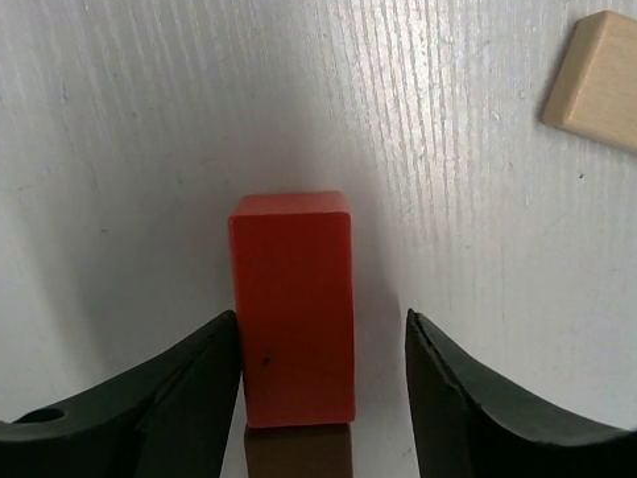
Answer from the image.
Input: Need the left-right offset of the orange-red block at (289,238) wrt the fingertips.
Output: left: 0.7 cm
Input: How far are you from the brown block at (298,465)? Measure from the fingertips.
Output: 4.0 cm
